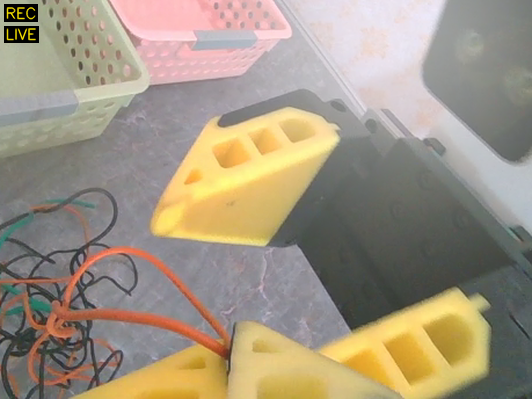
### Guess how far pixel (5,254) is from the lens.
Around 285 millimetres.

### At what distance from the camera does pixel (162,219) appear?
Around 132 millimetres.

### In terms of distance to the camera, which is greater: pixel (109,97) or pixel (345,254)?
Pixel (109,97).

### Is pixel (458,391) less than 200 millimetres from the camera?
Yep.

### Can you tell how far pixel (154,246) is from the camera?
Around 356 millimetres.

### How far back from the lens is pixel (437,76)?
Around 140 millimetres.

